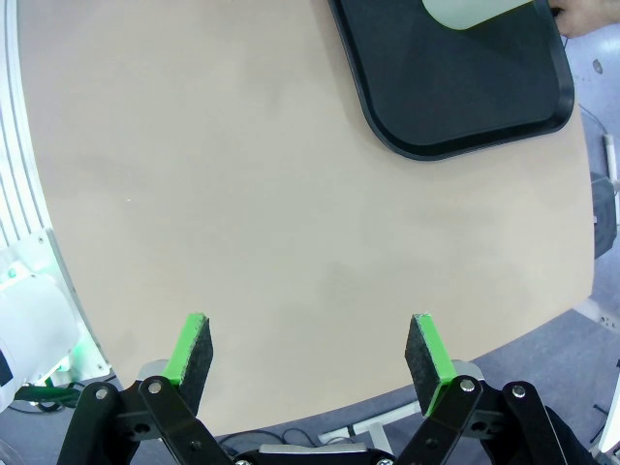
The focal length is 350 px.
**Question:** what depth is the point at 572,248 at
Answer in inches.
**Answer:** About 14.1in.

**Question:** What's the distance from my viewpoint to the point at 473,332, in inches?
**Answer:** About 14.3in.

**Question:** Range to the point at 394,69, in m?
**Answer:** About 0.287m.

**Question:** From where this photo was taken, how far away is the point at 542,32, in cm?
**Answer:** About 28.8cm.

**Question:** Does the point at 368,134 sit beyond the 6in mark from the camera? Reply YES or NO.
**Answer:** YES.

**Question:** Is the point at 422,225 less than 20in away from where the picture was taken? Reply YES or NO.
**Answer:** YES.

